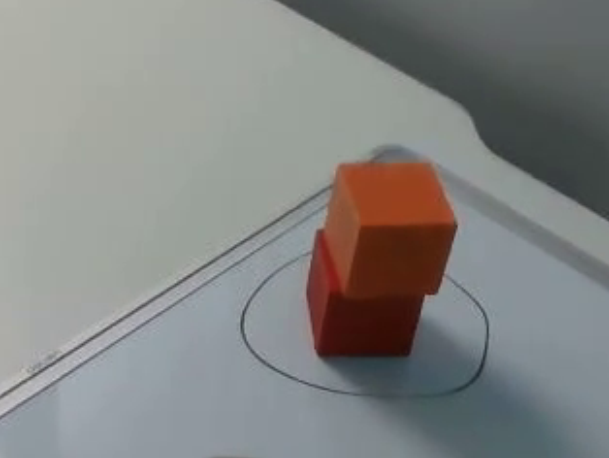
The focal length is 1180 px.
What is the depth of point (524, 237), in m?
0.719
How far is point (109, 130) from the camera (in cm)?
78.0
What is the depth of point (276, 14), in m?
0.902
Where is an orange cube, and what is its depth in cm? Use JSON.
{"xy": [392, 229], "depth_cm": 56.6}
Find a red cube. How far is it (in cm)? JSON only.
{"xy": [359, 317], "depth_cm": 61.1}
